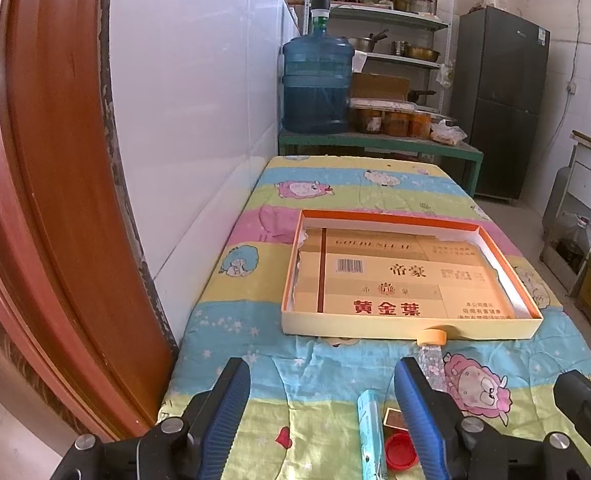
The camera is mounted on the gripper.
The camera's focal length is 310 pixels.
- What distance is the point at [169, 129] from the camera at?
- About 11.1in.
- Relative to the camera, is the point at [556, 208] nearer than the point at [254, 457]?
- No.
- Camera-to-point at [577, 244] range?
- About 44.4in.
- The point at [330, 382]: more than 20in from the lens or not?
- No.
